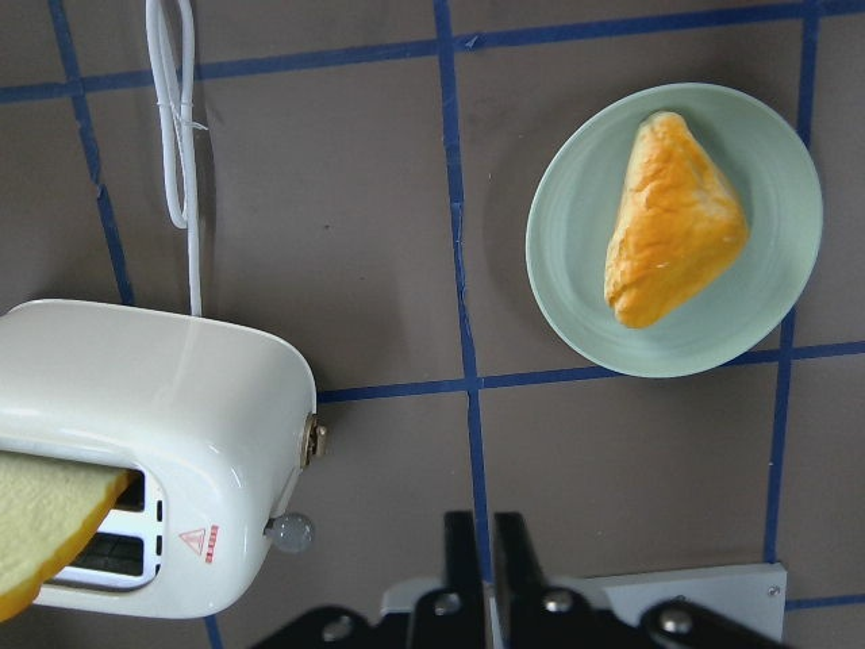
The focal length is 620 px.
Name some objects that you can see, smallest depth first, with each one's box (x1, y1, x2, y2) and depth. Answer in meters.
1. bread slice: [0, 452, 131, 621], 0.303 m
2. white toaster: [0, 300, 323, 618], 0.334 m
3. bread slice: [604, 111, 749, 329], 0.386 m
4. light green plate: [526, 84, 822, 377], 0.422 m

